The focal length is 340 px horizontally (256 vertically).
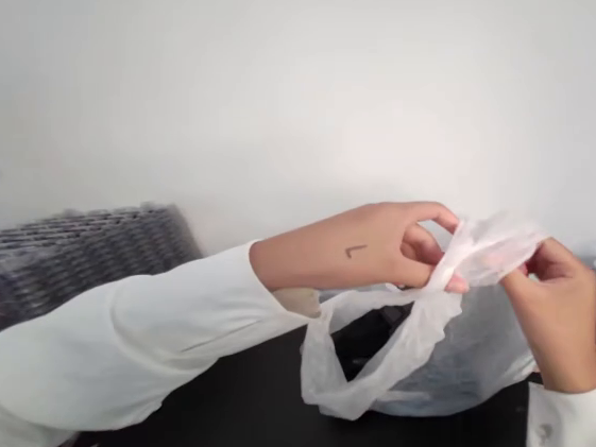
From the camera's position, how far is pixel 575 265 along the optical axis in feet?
0.66

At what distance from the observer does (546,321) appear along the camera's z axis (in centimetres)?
20.0

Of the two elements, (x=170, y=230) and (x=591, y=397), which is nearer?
(x=591, y=397)

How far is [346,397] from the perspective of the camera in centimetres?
31.7

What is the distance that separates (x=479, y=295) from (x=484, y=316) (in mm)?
30

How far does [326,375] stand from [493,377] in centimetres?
17.5

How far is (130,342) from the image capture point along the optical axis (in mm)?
221

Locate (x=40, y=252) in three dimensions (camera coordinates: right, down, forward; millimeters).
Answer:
(-367, 50, 671)

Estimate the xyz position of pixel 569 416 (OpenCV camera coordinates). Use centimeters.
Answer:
(17.4, 16.9, 19.9)

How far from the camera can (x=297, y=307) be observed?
10.19 inches

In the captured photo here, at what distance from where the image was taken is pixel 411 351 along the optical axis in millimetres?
276

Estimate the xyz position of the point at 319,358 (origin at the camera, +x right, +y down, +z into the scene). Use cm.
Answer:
(2.6, 17.4, 36.3)

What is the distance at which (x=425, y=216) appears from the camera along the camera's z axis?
0.22m

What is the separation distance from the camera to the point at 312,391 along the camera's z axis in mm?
343

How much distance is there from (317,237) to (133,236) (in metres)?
0.64

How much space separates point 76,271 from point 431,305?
628mm

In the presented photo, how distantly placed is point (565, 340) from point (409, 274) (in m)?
0.12

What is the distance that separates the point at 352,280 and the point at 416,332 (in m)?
0.11

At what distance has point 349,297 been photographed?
0.36 meters
